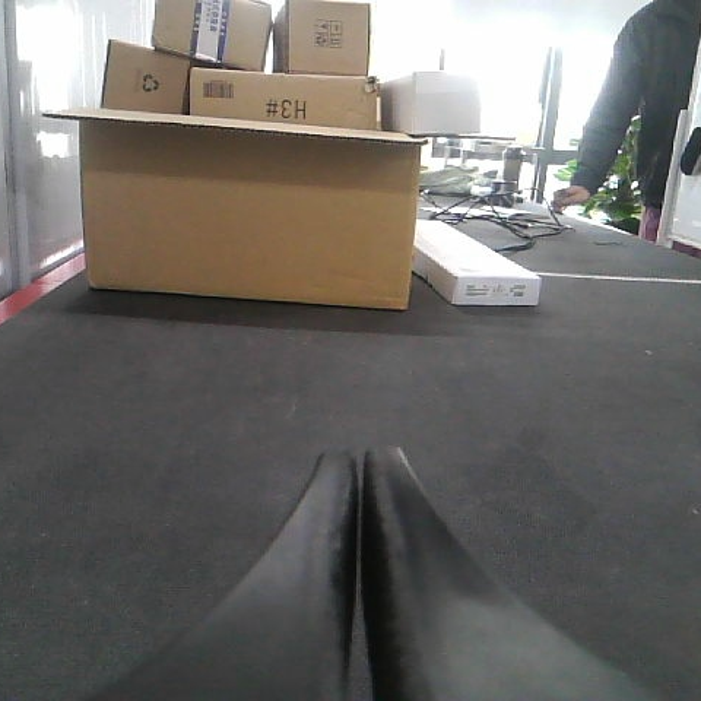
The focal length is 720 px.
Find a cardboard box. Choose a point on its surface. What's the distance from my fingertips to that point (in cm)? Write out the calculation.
Where the fingertips would meet: at (364, 498), depth ≈ 12.0 cm
Cardboard box: at (203, 205), depth ≈ 95.0 cm
Forward = object depth - fingertip depth = 95.0 - 12.0 = 83.0 cm
Right of the fingertips ≈ -21.0 cm
Down from the fingertips ≈ -18.0 cm
Straight-line distance = √(forward² + right² + down²) = √(83.0² + (-21.0)² + (-18.0)²) = 87.5 cm
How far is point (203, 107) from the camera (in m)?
0.954
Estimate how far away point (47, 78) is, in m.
1.124
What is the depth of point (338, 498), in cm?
9.7
